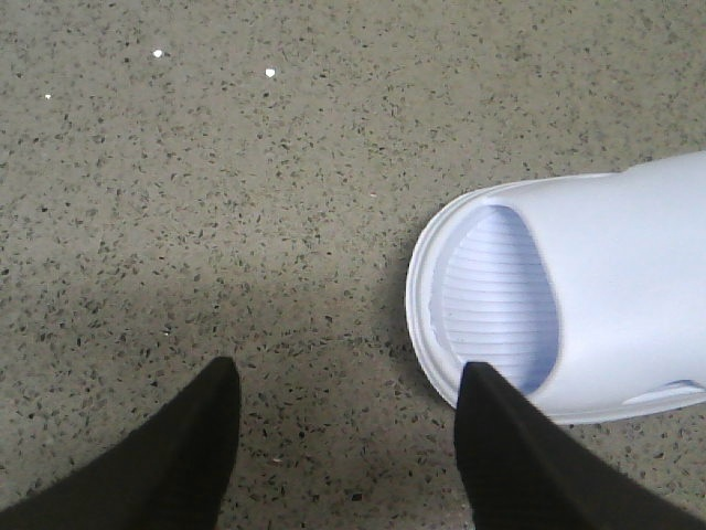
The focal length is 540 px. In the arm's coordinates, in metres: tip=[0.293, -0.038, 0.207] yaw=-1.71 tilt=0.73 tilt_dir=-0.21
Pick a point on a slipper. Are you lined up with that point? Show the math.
Slipper: pixel (565, 282)
Where the gripper would land if lowered straight down: (326, 421)
Error right in the image ~ 0.078 m
Error up in the image ~ 0.046 m
Image right, in the arm's axes = (cos(yaw), sin(yaw)) = (cos(-1.71), sin(-1.71)) = (-0.139, -0.990)
Image up, in the arm's axes = (-sin(yaw), cos(yaw)) = (0.990, -0.139)
Move = error right * image right + error up * image up = 0.078 * (-0.139, -0.990) + 0.046 * (0.990, -0.139) = (0.035, -0.084) m
Target = tip + move = (0.293, -0.038) + (0.035, -0.084) = (0.328, -0.122) m
Length of the move = sqrt(0.035**2 + (-0.084)**2) = 0.091 m
Lined up (within 0.02 m)? 0.091 >= 0.02, so no
